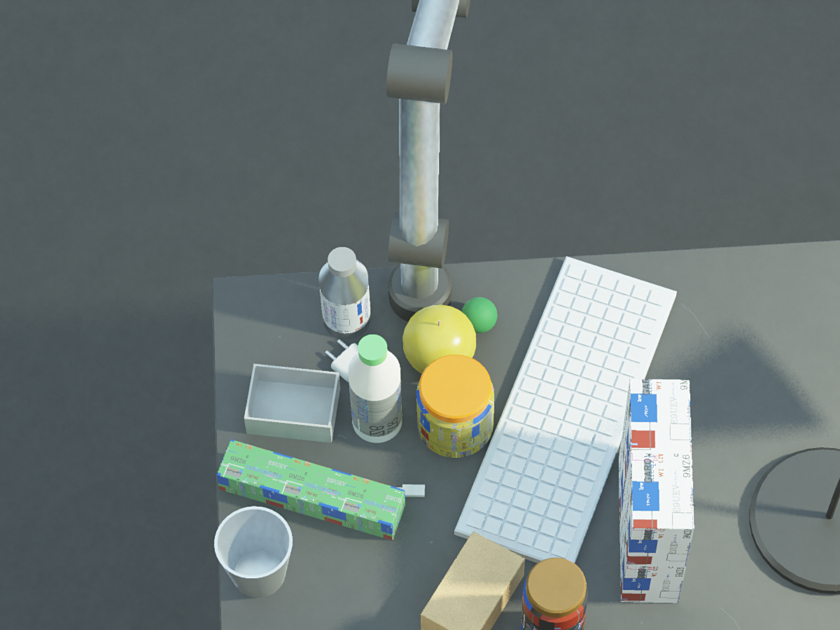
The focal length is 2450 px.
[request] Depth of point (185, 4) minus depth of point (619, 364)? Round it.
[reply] Approximately 117cm
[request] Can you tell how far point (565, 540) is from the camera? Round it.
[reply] Approximately 258cm
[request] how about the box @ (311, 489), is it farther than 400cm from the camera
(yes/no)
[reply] No
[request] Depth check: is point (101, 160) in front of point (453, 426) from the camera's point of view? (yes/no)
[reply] No
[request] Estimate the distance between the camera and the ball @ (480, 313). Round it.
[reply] Approximately 269cm
